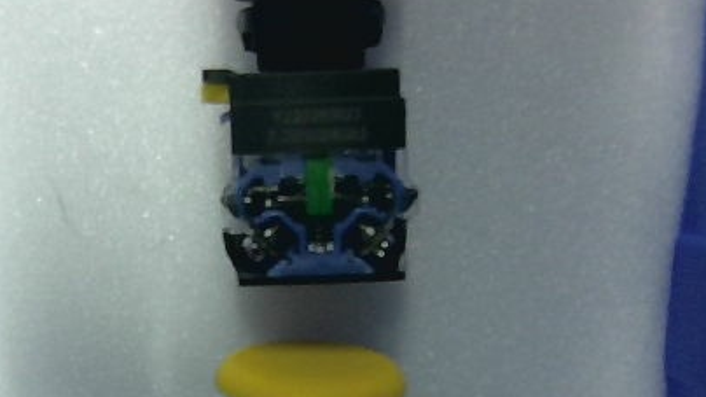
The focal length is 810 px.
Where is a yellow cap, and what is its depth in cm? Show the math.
Position in the image: (289, 378)
Edges: (217, 379), (404, 379)
Span in pixels = 404 - 217 = 187 px
Actual span ≈ 3.9 cm
Depth = focal length × actual span / span in pixels = 810 × 3.9 / 187 = 16.9 cm
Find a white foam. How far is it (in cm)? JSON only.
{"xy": [72, 6], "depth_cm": 17.5}
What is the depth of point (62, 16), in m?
0.17
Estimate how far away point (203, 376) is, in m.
0.19
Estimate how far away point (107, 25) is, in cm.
17.5
